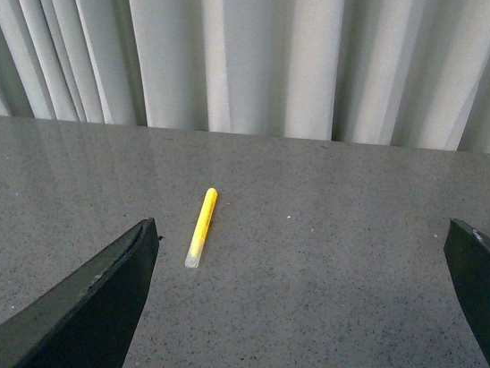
Image vertical correction to aim the fingers at the yellow marker at [192, 258] = Down.
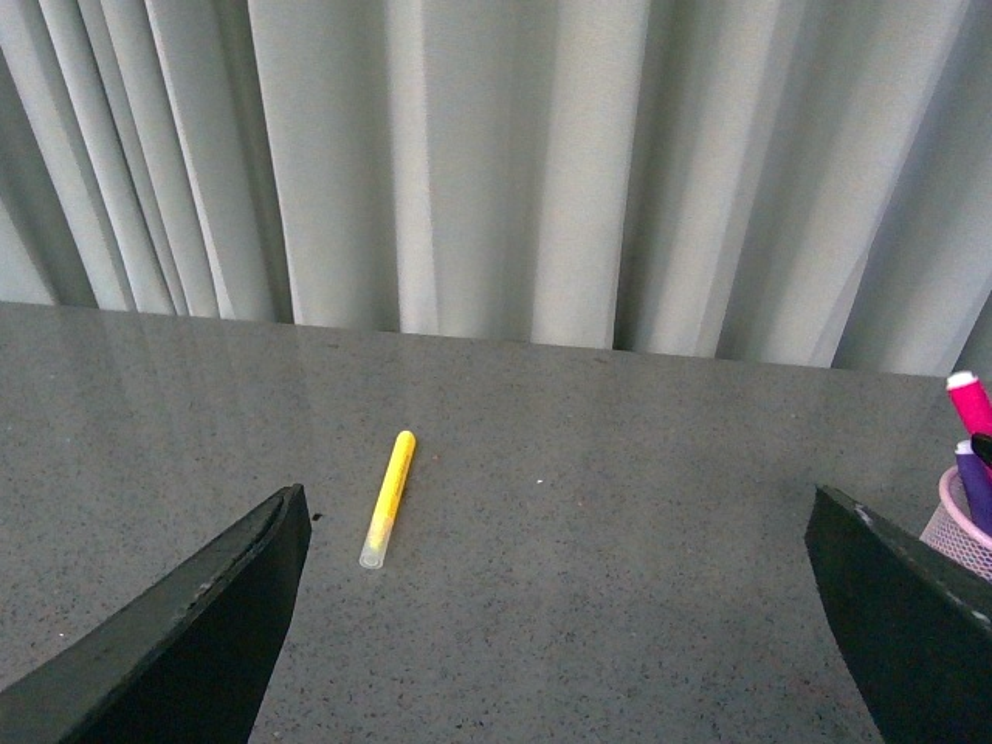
Image vertical correction to aim the fingers at the yellow marker at [377, 541] = Down.
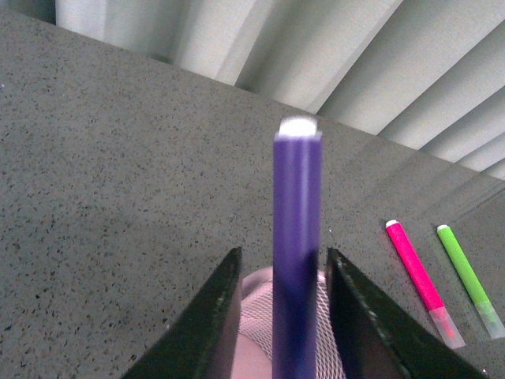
Image vertical correction to aim the fingers at the green marker at [483, 304] = Down.
